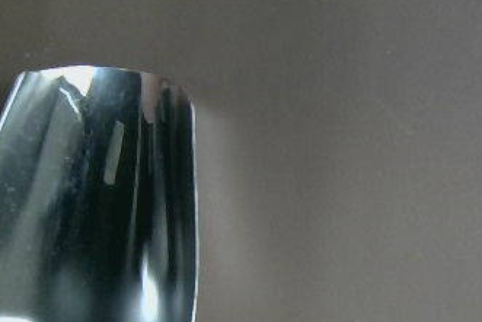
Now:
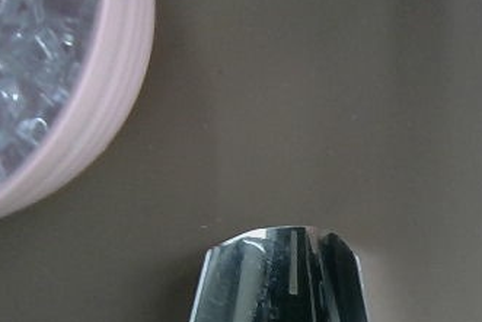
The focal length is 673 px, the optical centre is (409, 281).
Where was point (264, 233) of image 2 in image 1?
[94, 72]
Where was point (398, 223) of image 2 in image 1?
[248, 87]
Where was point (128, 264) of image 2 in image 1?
out of view
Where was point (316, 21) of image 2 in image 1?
out of view
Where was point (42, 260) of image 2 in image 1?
out of view
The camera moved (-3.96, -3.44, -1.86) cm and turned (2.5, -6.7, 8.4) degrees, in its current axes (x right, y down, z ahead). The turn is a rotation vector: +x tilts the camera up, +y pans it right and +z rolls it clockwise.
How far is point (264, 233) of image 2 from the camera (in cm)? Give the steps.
In image 1: (94, 72)
Lens distortion: small
Corrected for the turn = (94, 72) rotated by (-2.5, 6.7, -8.4) degrees = (165, 152)
Disparity in x = 165 − 264 = -99 px
Pixels from centre = 165 − 409 = -244 px
Depth = (focal length × move right − pixels from centre × move ahead) / disparity = (673 × (-3.96) − (-244) × (-1.86)) / (-99) = (-2665.08 − 453.84) / (-99) = -3118.92 / (-99) = 31.5 cm
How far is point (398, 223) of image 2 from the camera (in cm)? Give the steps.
In image 1: (248, 87)
Lens distortion: small
Corrected for the turn = (248, 87) rotated by (-2.5, 6.7, -8.4) degrees = (307, 141)
Disparity in x = 307 − 398 = -91 px
Pixels from centre = 307 − 409 = -102 px
Depth = (focal length × move right − pixels from centre × move ahead) / disparity = (673 × (-3.96) − (-102) × (-1.86)) / (-91) = (-2665.08 − 189.72) / (-91) = -2854.8 / (-91) = 31.4 cm
